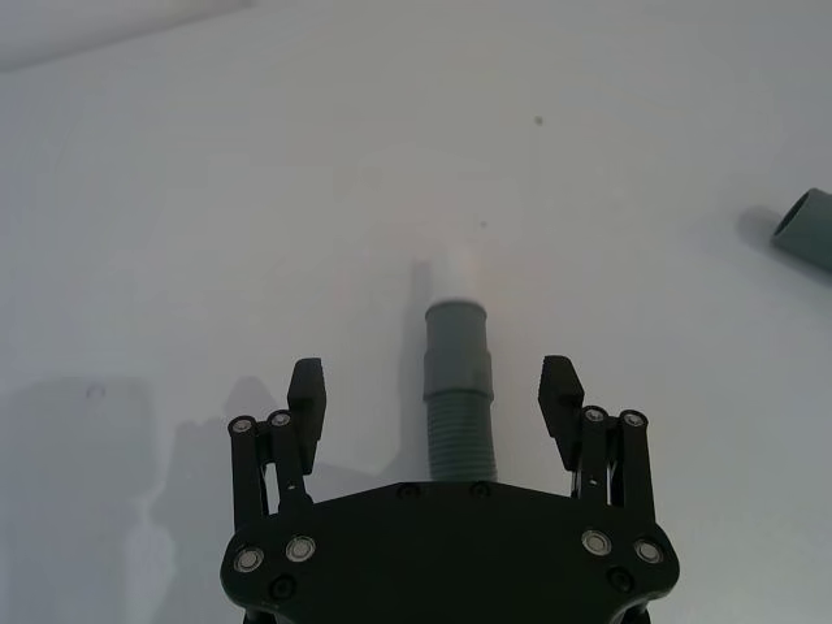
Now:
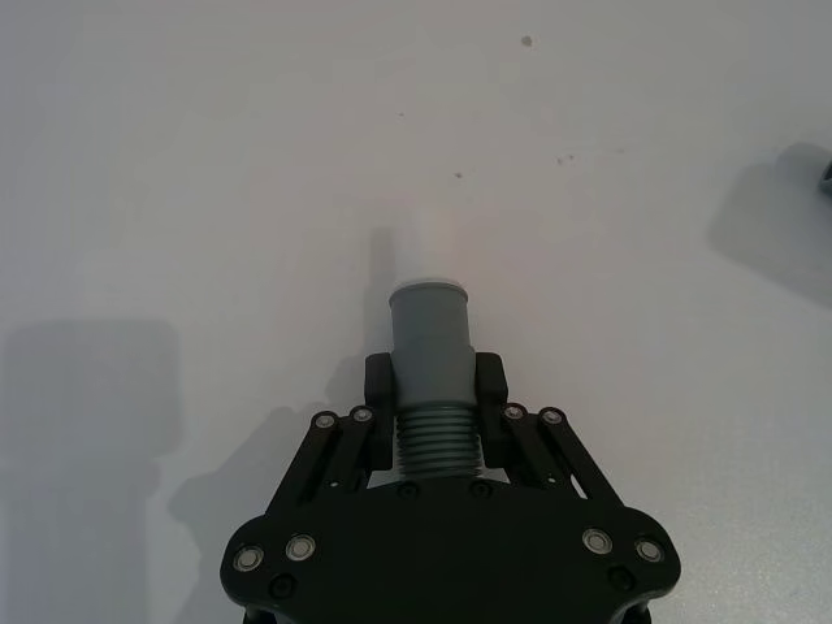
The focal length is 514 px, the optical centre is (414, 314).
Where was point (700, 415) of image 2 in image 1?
[672, 420]
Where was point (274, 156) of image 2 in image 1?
[337, 202]
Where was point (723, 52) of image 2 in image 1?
[699, 136]
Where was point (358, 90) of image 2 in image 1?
[403, 154]
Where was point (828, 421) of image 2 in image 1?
[778, 431]
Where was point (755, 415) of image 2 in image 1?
[718, 423]
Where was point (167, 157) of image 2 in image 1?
[253, 199]
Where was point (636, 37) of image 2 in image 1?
[628, 121]
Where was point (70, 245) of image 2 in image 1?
[178, 261]
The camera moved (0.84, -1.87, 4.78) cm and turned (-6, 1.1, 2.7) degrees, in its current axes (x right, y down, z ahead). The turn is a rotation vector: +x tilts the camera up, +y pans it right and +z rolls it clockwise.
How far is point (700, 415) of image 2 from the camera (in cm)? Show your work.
Match in image 1: (672, 420)
Lens distortion: small
Without the rotation = (672, 420) rotated by (6, -1.1, -2.7) degrees = (659, 353)
Shift in y = 353 - 415 = -62 px
Pixels from centre = 353 - 314 = 39 px
Depth = (focal length · move down - pixels from centre · move ahead) / shift = (514 · (-1.87) - 39 · 4.78) / (-62) = (-961.18 - 186.42) / (-62) = -1147.6 / (-62) = 18.5 cm
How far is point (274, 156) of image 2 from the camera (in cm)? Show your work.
Match in image 1: (337, 202)
Lens distortion: small
Without the rotation = (337, 202) rotated by (6, -1.1, -2.7) degrees = (318, 148)
Shift in x = 318 - 274 = 44 px
Pixels from centre = 318 - 414 = -96 px
Depth = (focal length · move right - pixels from centre · move ahead) / shift = (514 · 0.84 - (-96) · 4.78) / 44 = (431.76 - (-458.88)) / 44 = 890.64 / 44 = 20.2 cm
